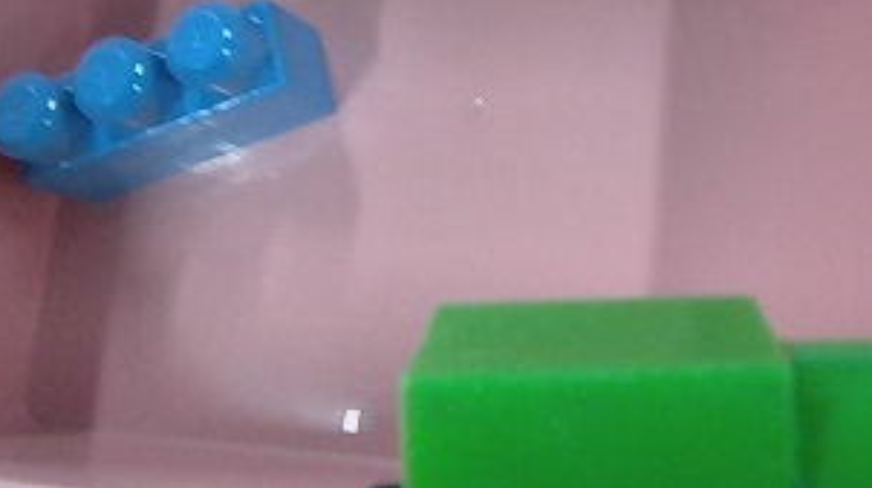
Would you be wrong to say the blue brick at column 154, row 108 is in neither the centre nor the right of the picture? No.
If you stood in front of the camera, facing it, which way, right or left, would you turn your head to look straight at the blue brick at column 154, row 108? Right.
